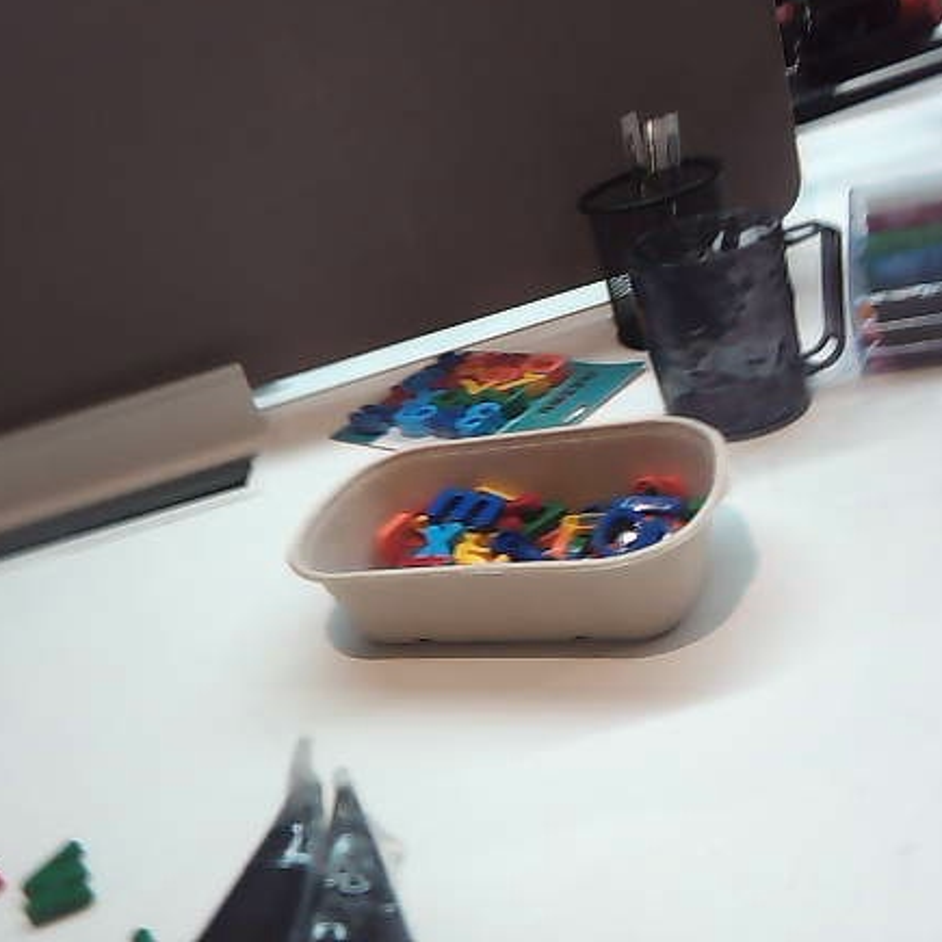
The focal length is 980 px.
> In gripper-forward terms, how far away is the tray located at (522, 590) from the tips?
8.7 in.
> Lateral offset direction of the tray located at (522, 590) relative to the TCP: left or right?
Right.
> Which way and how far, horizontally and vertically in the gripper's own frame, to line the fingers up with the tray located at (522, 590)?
1.8 in to the right; 6.6 in down.
